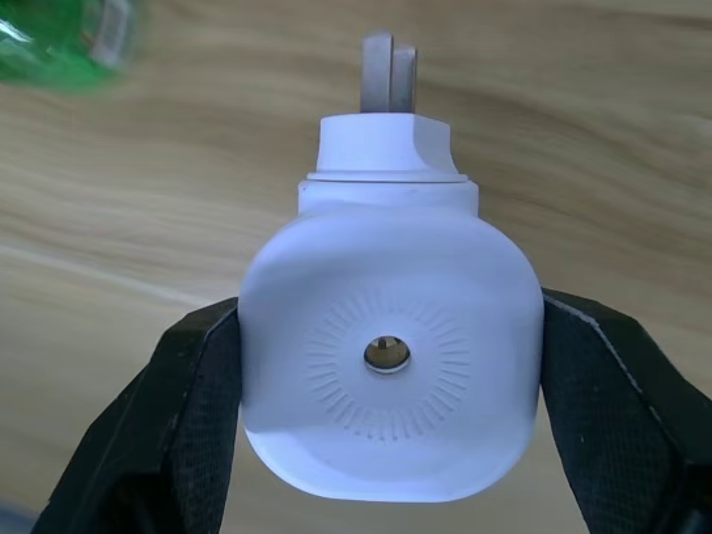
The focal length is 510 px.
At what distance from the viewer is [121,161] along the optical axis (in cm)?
16.3

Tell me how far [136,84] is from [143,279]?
0.064 meters

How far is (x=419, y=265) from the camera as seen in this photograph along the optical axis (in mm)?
88

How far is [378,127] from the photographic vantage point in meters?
0.089

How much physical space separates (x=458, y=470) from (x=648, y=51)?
119mm

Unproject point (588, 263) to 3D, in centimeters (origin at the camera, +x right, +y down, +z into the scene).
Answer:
(6.7, -0.1, 14.8)

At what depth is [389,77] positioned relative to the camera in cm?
9.5

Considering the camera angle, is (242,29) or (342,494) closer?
(342,494)

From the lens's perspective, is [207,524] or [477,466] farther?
[477,466]

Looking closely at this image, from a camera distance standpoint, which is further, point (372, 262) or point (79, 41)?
point (79, 41)

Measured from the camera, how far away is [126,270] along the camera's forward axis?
0.171 metres

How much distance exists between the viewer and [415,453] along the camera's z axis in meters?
0.095

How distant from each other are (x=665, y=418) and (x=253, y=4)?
14.5cm

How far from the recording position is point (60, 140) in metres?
0.164

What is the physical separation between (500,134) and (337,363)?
3.42 inches

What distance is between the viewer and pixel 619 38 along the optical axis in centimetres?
13.5

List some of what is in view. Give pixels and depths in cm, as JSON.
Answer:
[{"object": "heater", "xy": [390, 360], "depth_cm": 9.4}]

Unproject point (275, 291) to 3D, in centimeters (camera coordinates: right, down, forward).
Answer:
(-1.4, 0.4, 8.9)
